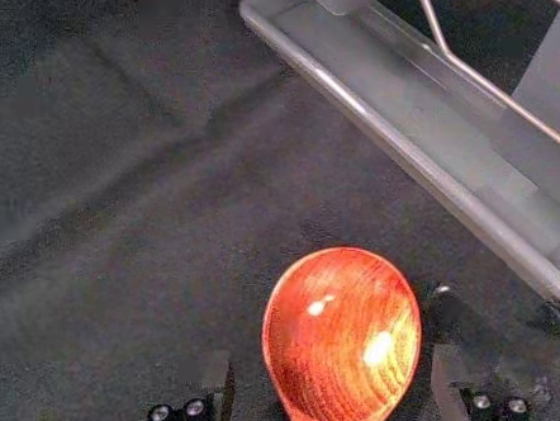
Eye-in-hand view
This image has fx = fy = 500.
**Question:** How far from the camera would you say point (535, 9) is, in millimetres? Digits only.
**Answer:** 306

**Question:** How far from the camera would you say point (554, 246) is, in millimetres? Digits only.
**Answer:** 218

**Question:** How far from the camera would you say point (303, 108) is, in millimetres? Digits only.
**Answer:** 270

